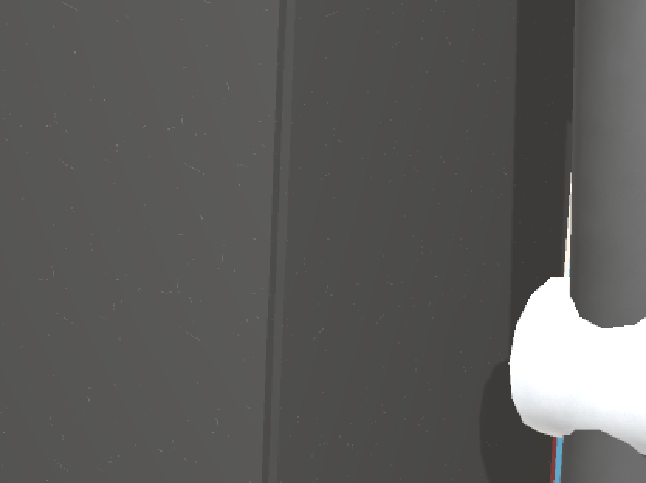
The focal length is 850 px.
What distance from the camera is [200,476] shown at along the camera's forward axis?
0.31m

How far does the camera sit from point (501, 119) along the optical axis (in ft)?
1.70

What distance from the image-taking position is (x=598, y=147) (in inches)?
16.18

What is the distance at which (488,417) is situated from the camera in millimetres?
541

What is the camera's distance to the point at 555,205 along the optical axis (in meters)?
0.67

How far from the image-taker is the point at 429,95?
1.341 feet

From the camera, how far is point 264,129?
29.3 cm
